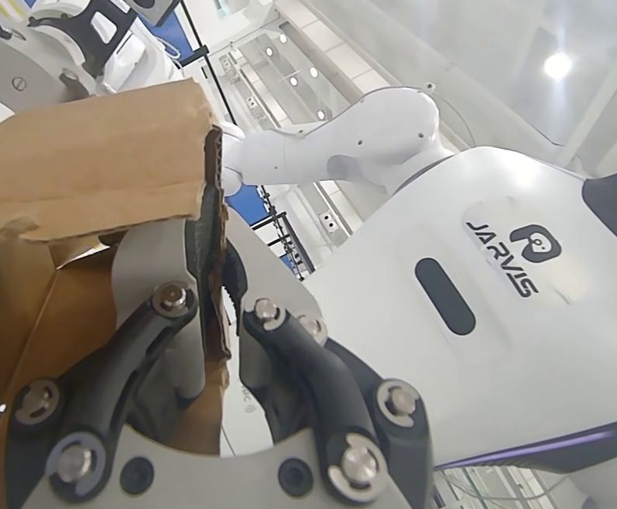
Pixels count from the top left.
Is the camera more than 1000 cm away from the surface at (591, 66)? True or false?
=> False
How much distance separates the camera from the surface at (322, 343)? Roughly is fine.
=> Depth: 9 cm.
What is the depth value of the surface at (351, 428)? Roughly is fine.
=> I'd estimate 7 cm.
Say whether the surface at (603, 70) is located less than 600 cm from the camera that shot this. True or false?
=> True
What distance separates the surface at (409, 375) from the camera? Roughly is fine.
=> 35 cm.
